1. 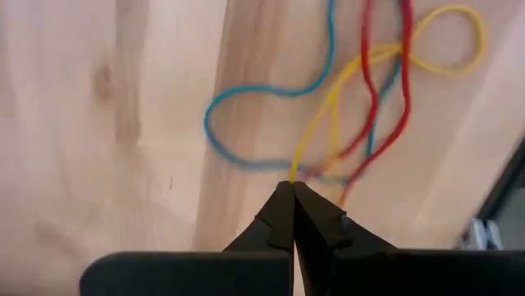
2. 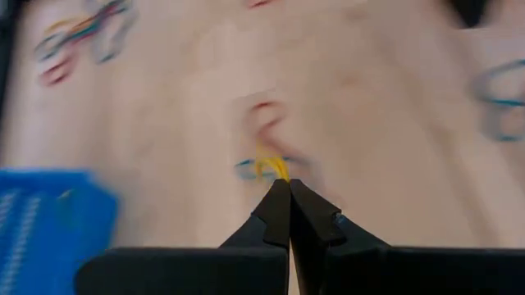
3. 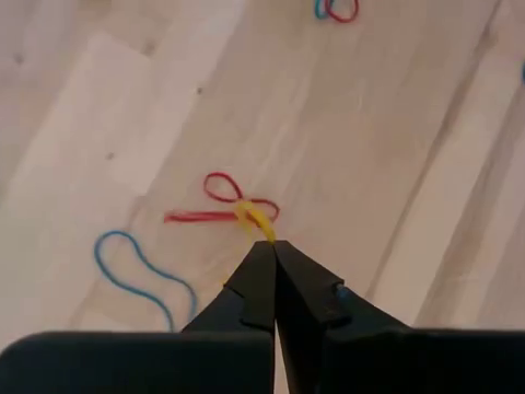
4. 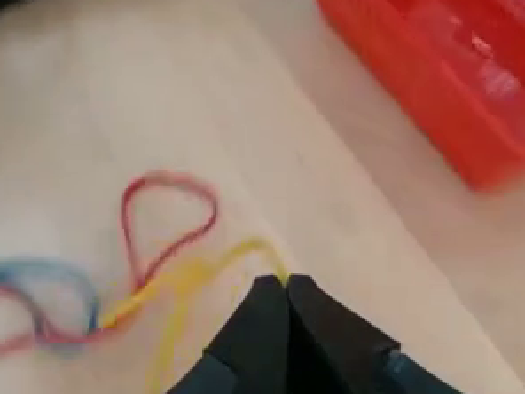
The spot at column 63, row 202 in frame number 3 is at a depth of 0.250 m.
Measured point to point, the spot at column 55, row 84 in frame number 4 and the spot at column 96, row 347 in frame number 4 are 0.130 m apart.
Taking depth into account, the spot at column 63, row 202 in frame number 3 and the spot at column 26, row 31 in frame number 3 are 0.132 m apart.
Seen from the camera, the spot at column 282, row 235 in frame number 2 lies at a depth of 0.062 m.
